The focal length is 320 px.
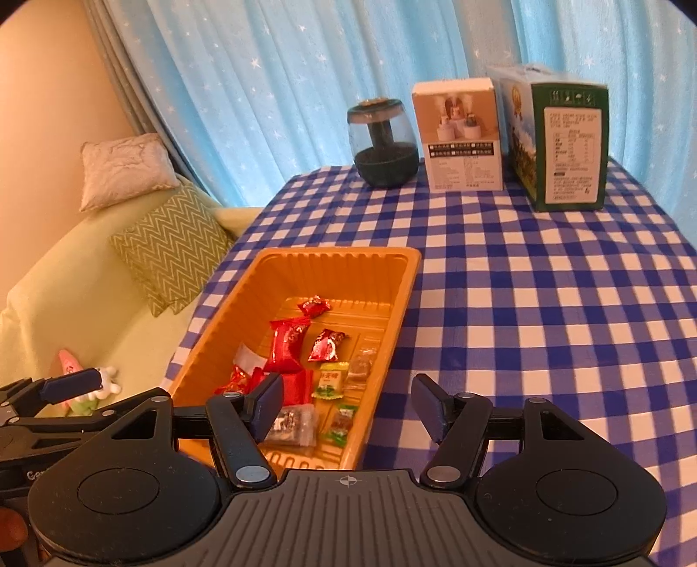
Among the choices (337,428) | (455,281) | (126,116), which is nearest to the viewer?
(337,428)

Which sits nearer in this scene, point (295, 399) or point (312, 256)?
point (295, 399)

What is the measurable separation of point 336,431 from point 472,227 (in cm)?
33.7

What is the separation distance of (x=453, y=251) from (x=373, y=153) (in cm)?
27.3

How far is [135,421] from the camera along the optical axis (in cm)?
7.0

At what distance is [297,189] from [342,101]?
325mm

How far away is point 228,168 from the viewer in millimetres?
1182

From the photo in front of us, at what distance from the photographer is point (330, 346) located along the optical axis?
0.345 m

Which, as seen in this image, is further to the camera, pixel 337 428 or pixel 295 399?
pixel 295 399

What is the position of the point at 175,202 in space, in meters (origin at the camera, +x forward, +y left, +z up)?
(1.102, 0.673, 0.385)

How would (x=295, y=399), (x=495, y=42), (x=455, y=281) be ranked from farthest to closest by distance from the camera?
(x=495, y=42), (x=455, y=281), (x=295, y=399)

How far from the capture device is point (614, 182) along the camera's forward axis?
1.398 ft

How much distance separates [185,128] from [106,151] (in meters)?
0.387

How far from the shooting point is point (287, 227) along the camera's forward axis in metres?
0.586

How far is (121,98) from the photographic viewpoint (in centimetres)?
104.5

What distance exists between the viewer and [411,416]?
11.06 inches

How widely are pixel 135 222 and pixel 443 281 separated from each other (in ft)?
3.880

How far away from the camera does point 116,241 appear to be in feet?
3.259

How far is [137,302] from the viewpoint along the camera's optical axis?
112.5cm

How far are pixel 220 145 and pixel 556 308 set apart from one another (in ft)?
4.181

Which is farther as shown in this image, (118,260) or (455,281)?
(118,260)

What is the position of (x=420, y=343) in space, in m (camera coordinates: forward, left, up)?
(0.335, -0.075, -0.043)

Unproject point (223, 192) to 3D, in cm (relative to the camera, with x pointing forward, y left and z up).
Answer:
(129.3, 54.6, 47.7)
